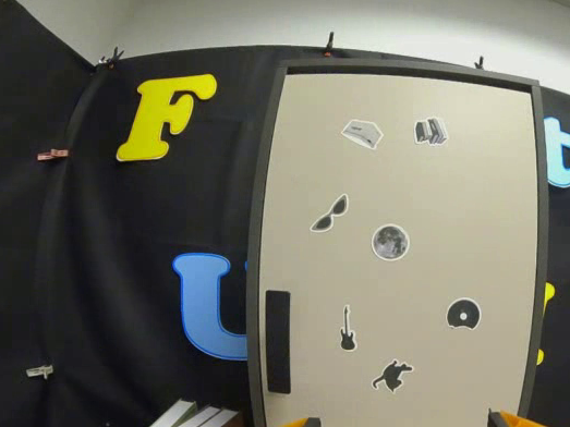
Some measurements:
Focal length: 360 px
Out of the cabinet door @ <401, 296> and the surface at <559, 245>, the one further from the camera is the surface at <559, 245>.
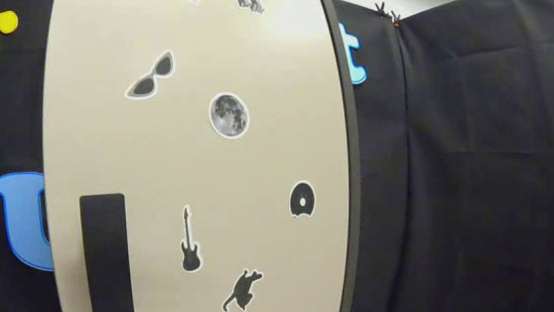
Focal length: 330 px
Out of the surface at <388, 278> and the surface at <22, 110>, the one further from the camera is the surface at <388, 278>.
